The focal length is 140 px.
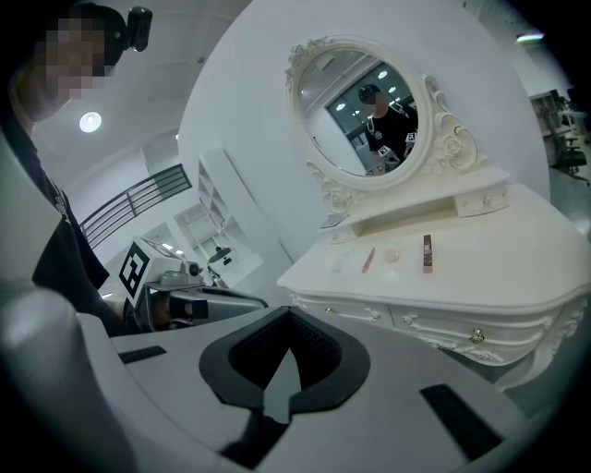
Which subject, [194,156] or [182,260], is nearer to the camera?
[182,260]

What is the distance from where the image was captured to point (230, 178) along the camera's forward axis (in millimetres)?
1139

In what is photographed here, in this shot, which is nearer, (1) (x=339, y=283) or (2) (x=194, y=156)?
(1) (x=339, y=283)

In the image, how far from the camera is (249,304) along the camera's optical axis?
0.427ft

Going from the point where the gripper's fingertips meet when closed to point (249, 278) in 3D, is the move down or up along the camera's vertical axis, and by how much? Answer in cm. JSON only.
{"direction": "down", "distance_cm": 29.2}

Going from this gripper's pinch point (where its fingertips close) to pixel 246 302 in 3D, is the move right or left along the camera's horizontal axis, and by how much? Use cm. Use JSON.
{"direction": "left", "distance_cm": 4.2}

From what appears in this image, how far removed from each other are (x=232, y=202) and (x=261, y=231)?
362mm

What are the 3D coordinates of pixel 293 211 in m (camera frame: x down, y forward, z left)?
(-0.190, 0.968, 0.003)

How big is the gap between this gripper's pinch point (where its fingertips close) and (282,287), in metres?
0.531

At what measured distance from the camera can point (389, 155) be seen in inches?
16.73

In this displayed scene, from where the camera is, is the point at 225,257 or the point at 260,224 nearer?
the point at 260,224

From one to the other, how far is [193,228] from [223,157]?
10.162 feet

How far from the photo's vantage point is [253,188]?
1163mm

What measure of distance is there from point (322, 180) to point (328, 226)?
0.234 metres

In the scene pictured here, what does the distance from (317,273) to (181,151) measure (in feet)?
11.583

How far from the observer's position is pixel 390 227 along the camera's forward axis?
482 mm

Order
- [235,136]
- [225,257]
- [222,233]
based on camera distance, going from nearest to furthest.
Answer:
[235,136] < [222,233] < [225,257]

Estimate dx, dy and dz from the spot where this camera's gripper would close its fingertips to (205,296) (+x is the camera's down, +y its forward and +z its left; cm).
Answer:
(0.7, 1.7, 8.4)

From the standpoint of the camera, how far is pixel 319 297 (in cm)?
42.0

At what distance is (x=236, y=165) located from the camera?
45.01 inches

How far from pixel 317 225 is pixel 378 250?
0.502 m

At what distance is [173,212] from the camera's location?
2.469 m

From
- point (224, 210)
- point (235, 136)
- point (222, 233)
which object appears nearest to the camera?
point (235, 136)

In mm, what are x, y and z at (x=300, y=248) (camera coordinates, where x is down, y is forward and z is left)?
(91, 1158, -58)

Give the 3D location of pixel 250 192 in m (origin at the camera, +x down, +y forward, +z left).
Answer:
(-0.420, 1.221, 0.396)

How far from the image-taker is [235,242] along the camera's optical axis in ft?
5.320

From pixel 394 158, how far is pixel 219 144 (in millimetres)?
1503
